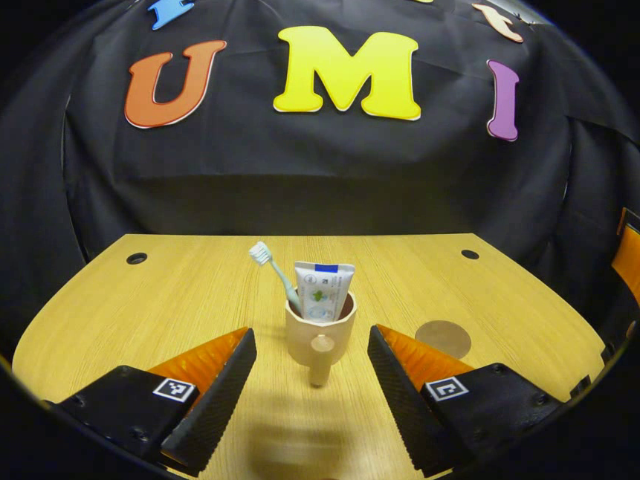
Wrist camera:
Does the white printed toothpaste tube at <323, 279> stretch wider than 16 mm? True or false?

true

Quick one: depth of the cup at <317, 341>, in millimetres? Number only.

177

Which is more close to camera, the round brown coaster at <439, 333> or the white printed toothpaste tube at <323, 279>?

white printed toothpaste tube

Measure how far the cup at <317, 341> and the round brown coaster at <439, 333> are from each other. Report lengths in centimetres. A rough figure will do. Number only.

21

